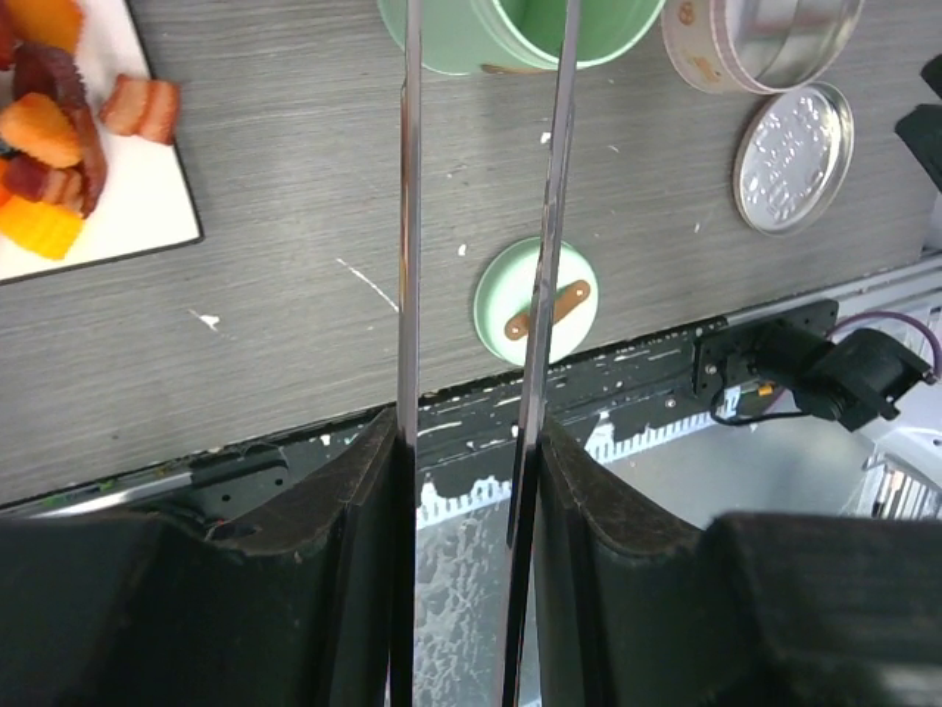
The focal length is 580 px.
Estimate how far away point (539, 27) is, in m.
0.36
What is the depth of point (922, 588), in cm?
3.3
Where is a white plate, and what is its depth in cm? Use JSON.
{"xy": [144, 212], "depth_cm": 33.7}
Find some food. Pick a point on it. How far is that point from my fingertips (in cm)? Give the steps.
Where the fingertips would meet: at (463, 422), depth ~ 14.9 cm
Food: at (37, 128), depth ~ 27.3 cm
Ahead = object depth - fingertip depth = 27.3 - 14.9 = 12.4 cm
Right of the fingertips ~ -20.6 cm
Down from the fingertips ~ -12.6 cm
Distance = sqrt(ahead**2 + right**2 + down**2) = sqrt(12.4**2 + (-20.6)**2 + (-12.6)**2) = 27.1 cm
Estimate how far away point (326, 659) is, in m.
0.06
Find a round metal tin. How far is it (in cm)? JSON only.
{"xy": [797, 150], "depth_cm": 54.4}
